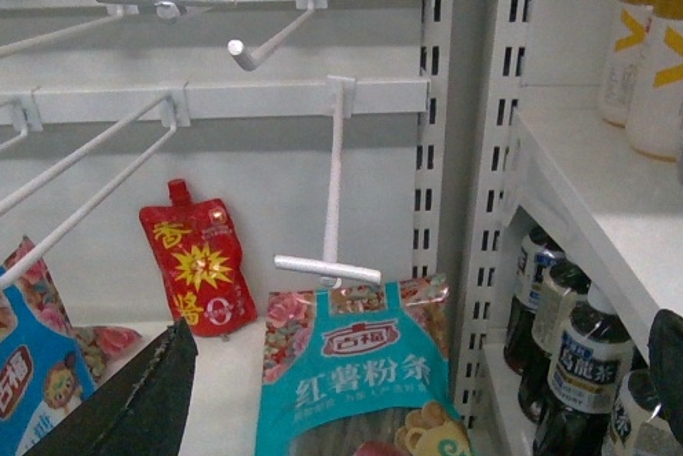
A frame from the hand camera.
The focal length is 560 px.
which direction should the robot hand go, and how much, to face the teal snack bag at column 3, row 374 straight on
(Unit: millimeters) 223 mm left and 174 mm down
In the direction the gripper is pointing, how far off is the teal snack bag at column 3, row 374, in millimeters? 163 mm
